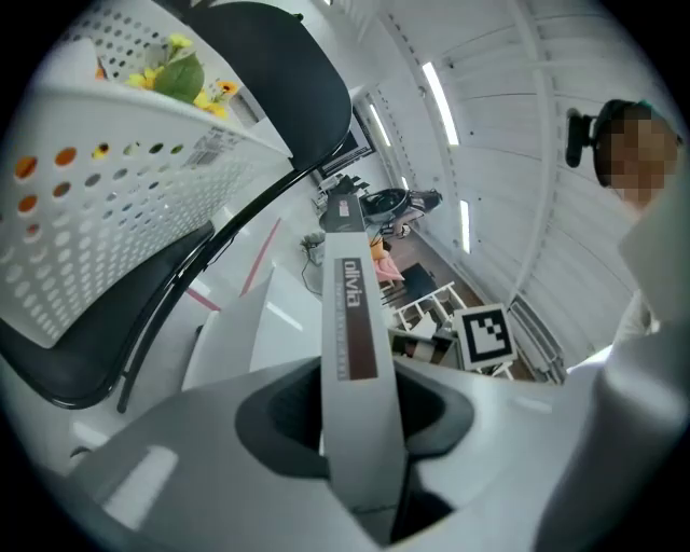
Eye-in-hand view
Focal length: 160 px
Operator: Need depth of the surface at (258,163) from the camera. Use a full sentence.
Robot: The depth of the surface at (258,163) is 16 centimeters.
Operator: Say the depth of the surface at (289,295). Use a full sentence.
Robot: The estimated depth of the surface at (289,295) from the camera is 39 centimeters.
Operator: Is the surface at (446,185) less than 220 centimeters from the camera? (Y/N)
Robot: N
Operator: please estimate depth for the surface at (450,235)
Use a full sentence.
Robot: In camera coordinates, the surface at (450,235) has a depth of 418 centimeters.
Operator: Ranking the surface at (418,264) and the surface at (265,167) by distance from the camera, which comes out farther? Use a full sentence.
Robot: Seen from the camera, of the surface at (418,264) and the surface at (265,167) the further one is the surface at (418,264).
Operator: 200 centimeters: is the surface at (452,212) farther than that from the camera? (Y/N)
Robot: Y
